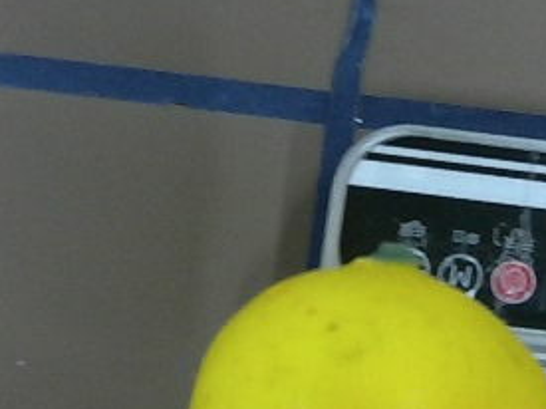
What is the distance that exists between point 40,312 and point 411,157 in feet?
0.384

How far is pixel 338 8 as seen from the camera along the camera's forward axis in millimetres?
264

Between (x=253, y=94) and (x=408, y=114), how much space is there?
4.5cm

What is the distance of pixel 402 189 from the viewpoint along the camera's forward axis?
0.251 metres

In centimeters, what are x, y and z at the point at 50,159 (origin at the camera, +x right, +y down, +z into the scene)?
(-6.4, -1.3, 27.1)

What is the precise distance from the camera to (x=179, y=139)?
270 millimetres

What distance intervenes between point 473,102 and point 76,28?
0.117 metres

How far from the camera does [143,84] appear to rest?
268mm

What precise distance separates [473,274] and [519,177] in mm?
30

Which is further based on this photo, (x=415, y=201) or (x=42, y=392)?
(x=42, y=392)

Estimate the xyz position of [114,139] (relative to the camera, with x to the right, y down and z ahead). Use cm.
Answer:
(-4.6, -1.9, 27.0)

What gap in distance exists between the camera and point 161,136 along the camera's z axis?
270mm

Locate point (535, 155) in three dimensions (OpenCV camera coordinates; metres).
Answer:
(0.072, -0.013, 0.250)

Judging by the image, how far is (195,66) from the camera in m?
0.267

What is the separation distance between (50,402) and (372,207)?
11.1cm

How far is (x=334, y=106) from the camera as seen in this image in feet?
0.875

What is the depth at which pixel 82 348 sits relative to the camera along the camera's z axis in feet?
0.905

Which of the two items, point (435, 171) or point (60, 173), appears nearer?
point (435, 171)

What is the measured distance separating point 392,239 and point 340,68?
5.3cm

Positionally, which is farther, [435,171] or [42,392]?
[42,392]

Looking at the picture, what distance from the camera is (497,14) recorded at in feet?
0.863
